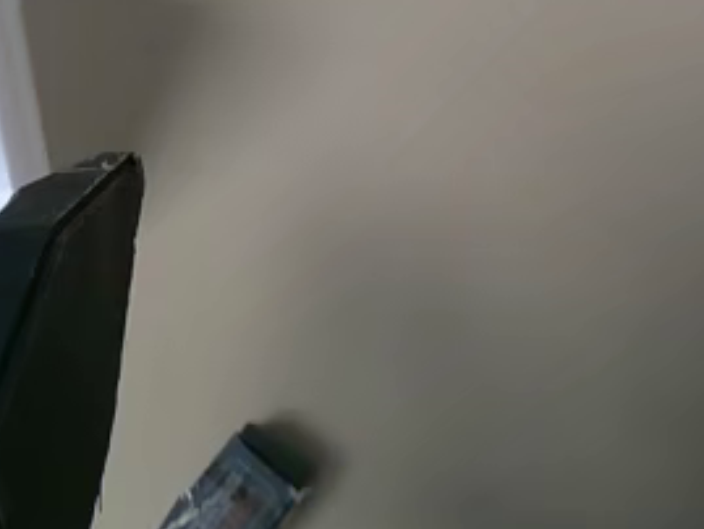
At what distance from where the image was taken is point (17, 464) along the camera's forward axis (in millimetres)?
84

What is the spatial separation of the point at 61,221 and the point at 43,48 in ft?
0.390

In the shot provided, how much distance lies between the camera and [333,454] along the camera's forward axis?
0.611ft

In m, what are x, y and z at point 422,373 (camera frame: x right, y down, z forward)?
(0.012, 0.019, 0.187)

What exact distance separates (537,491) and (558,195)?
0.052 m

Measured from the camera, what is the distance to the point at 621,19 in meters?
0.195

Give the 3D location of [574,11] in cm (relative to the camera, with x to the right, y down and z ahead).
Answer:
(4.3, -4.9, 19.6)

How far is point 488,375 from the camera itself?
0.186 metres

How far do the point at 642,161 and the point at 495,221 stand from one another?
30mm

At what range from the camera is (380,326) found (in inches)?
7.45

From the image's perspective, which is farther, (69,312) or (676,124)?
(676,124)

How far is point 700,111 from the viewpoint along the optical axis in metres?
0.191

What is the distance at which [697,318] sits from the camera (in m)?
0.185

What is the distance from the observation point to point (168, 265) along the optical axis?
195 mm

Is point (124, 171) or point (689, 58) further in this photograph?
point (689, 58)

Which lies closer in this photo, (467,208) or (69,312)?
(69,312)

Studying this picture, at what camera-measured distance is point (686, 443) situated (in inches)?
7.16

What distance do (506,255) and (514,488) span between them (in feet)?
0.133

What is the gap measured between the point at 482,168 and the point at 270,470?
0.066 meters

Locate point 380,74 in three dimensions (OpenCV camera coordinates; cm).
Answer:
(0.5, -3.7, 19.7)
